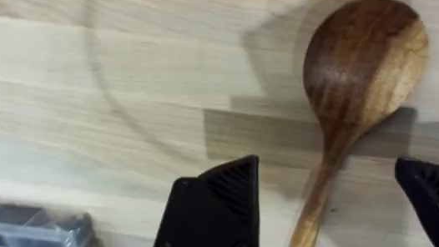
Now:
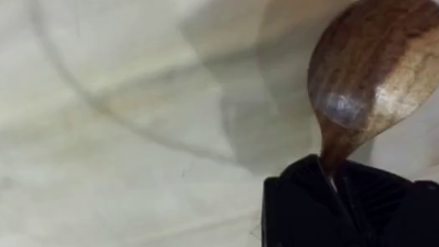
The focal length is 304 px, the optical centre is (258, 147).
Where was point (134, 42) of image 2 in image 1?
out of view
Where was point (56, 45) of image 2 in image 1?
out of view
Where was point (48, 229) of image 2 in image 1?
[121, 45]
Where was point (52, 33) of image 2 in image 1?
out of view
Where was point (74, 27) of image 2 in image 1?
out of view
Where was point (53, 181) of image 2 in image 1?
out of view
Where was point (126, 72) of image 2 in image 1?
out of view
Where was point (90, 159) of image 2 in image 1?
out of view
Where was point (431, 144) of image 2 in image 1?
out of view
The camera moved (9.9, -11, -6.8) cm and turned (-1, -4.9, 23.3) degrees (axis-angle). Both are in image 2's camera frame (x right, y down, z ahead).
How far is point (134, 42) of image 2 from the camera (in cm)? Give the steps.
In image 1: out of view, so can't triangulate
Estimated depth ≈ 20.0 cm
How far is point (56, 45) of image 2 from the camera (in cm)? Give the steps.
In image 1: out of view, so can't triangulate
Estimated depth ≈ 20.0 cm
